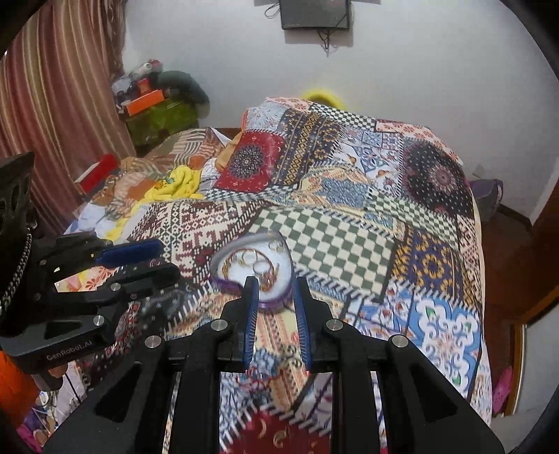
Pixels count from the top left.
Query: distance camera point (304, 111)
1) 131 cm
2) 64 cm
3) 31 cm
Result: 2
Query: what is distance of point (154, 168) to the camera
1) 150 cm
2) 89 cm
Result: 2
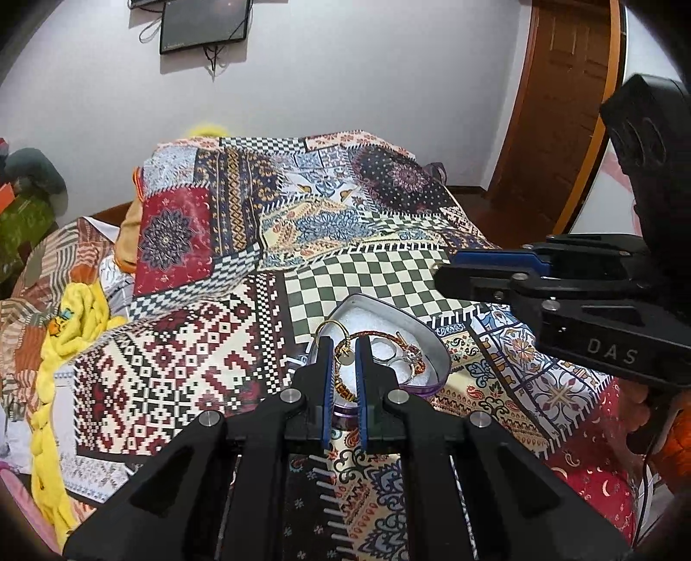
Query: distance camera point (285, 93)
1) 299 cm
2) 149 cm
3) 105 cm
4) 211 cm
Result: 3
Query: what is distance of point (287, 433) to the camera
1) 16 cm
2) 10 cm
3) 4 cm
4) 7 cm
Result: 4
